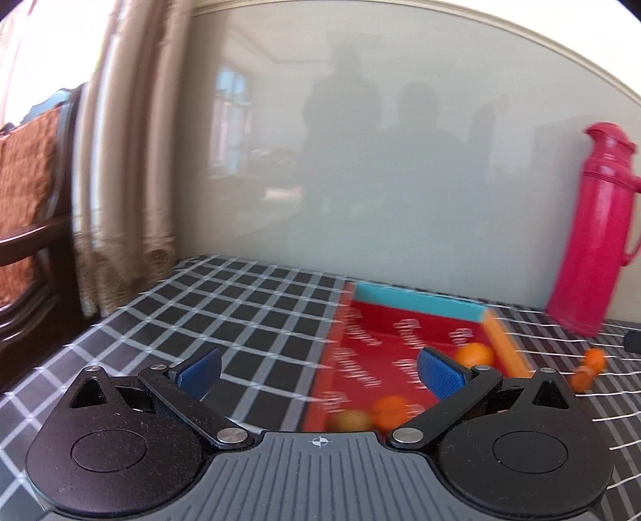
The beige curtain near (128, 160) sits 44.1 cm from the camera.
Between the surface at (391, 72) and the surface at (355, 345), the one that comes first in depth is the surface at (355, 345).
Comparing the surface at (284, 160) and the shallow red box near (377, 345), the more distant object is the surface at (284, 160).
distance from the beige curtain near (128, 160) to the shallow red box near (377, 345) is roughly 52.2 cm
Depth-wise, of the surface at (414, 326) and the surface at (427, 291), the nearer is the surface at (414, 326).
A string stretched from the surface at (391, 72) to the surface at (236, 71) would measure 28.7 cm.
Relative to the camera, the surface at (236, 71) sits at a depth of 45.4 cm.
